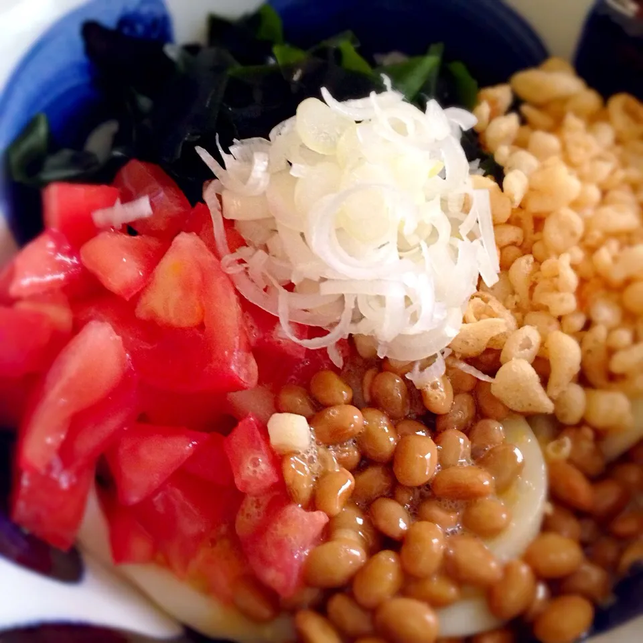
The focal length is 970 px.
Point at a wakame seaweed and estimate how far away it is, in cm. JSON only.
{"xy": [222, 96], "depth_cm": 20.2}
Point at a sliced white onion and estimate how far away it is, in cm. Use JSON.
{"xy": [358, 222], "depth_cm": 18.2}
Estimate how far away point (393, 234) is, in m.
0.183
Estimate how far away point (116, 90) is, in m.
0.212
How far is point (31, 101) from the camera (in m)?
0.194
